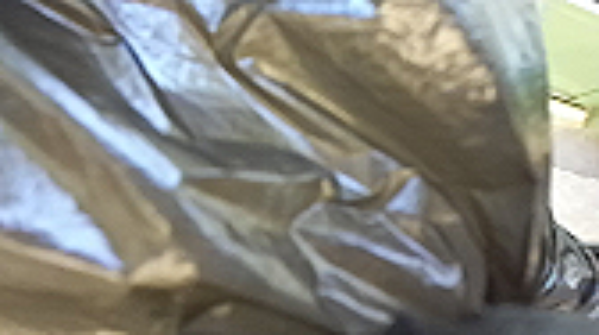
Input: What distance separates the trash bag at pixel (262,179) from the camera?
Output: approximately 127 mm
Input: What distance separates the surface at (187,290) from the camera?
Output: approximately 108 mm
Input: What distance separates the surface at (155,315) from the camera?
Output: approximately 105 mm
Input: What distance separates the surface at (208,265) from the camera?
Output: approximately 109 mm
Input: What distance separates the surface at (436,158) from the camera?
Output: approximately 137 mm
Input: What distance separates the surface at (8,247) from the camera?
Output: approximately 105 mm
